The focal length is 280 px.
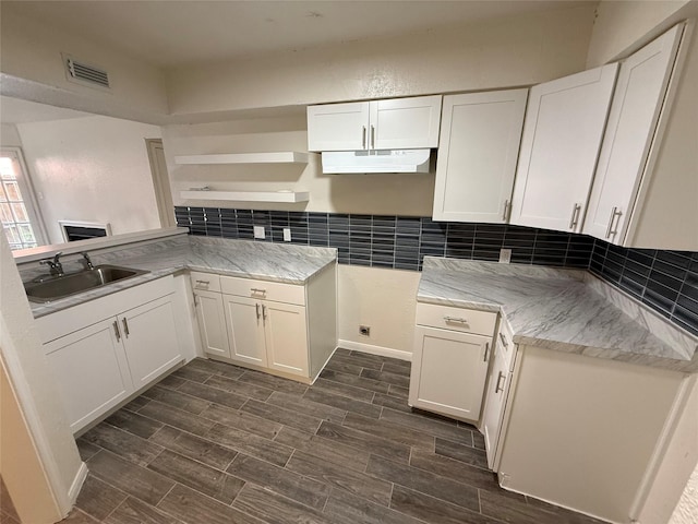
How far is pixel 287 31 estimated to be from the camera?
169 cm

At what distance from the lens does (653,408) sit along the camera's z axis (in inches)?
46.6

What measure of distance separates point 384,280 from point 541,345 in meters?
1.32

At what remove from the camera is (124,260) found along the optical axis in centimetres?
241

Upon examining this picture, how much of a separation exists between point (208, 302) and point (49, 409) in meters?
1.10

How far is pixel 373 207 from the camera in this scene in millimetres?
2311

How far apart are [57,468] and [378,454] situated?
5.25ft

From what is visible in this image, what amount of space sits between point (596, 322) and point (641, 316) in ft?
0.65

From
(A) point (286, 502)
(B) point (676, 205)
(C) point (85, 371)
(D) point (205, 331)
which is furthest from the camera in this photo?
(D) point (205, 331)

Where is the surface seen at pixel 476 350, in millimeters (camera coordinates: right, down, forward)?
(758, 531, 1675)

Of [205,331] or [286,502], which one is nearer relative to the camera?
[286,502]

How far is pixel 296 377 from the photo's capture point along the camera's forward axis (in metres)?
2.27

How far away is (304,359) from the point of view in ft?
7.09

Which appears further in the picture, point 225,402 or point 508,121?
point 225,402

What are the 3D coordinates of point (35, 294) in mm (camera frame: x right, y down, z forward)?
(-2085, 214, 1866)

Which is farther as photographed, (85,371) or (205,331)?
(205,331)

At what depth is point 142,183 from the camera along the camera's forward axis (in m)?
3.61

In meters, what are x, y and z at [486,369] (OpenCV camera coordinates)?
(0.83, 0.64, 1.68)

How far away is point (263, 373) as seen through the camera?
237 centimetres

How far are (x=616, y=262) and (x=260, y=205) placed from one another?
263 centimetres

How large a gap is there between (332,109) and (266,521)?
2347 mm

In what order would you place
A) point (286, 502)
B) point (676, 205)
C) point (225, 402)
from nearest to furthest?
point (676, 205) < point (286, 502) < point (225, 402)

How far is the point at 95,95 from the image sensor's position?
73.5 inches
